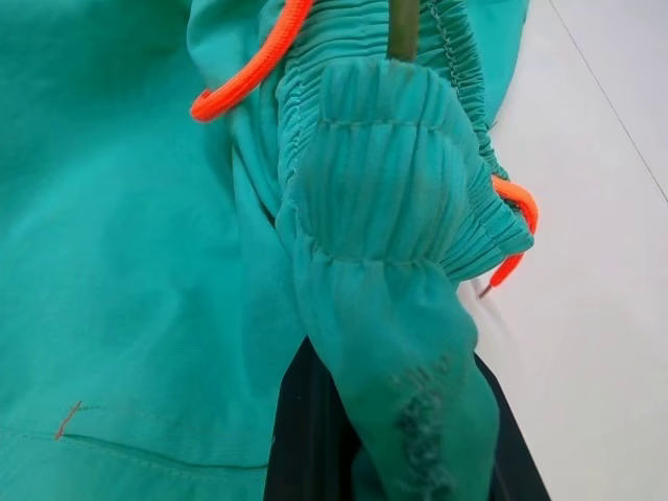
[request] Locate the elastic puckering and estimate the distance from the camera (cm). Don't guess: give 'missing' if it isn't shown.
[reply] x=387, y=177, 5.8 centimeters
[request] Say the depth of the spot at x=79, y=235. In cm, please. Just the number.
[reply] 11.0
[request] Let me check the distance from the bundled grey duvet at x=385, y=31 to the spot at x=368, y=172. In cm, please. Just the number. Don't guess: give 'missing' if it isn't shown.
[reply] missing
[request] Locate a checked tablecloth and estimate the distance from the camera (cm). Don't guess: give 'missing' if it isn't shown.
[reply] missing
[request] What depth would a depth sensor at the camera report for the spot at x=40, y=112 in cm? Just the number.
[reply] 11.8
